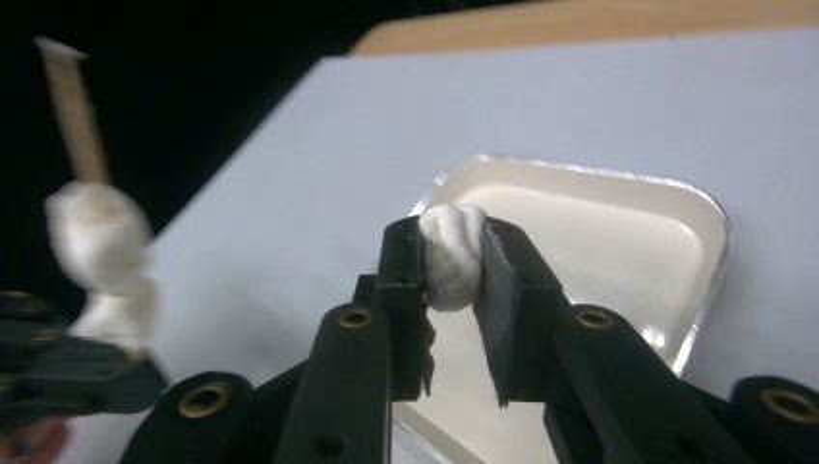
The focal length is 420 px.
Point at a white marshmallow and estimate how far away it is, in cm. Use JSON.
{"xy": [451, 225], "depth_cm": 10.5}
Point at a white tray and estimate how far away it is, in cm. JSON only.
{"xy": [630, 231], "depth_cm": 19.7}
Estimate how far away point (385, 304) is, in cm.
7.8
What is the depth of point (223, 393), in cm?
5.9
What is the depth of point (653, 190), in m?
0.19
